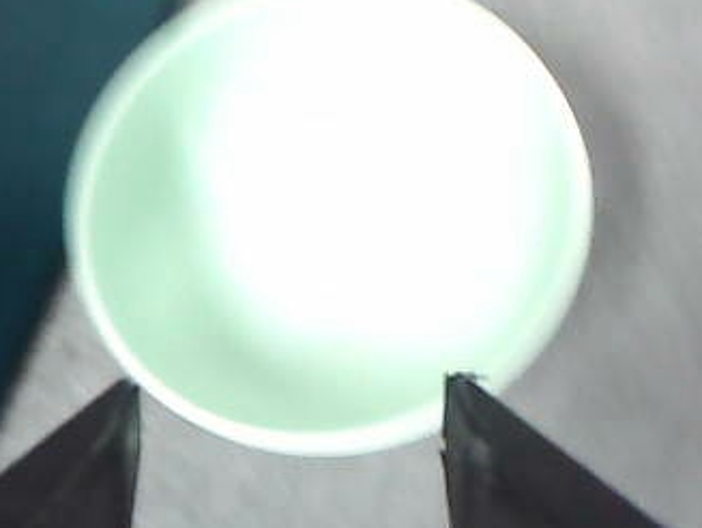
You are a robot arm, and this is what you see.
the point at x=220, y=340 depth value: 30 cm
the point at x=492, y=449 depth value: 11 cm
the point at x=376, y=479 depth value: 29 cm
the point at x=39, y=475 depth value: 10 cm
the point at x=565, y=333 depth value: 29 cm
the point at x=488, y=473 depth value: 10 cm
